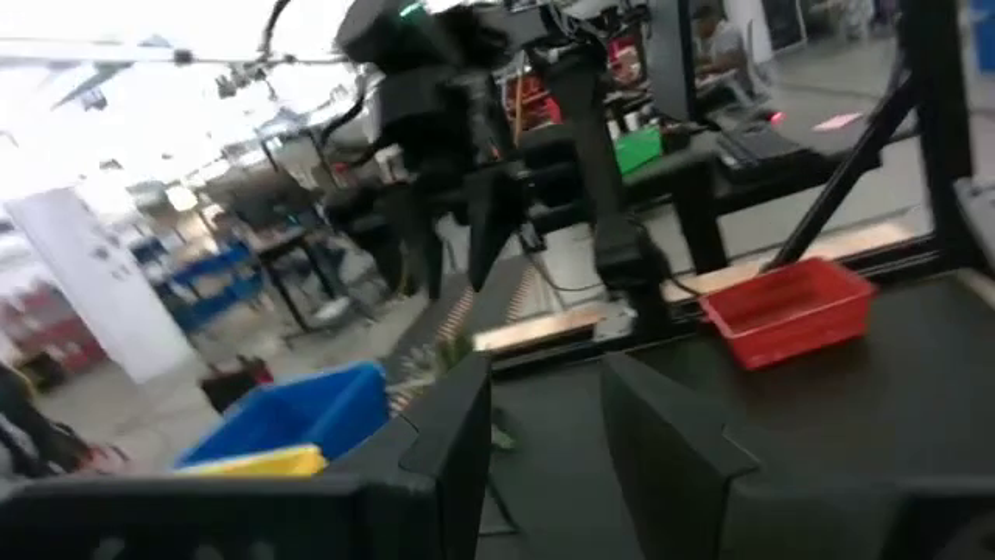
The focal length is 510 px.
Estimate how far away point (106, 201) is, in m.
4.51
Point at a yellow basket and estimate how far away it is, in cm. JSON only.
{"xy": [291, 461], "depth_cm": 33.4}
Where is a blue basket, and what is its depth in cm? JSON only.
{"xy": [288, 420], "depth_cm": 47.8}
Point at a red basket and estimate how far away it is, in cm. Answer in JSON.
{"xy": [796, 321], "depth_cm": 54.0}
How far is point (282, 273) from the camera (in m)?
4.45
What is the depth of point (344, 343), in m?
4.00
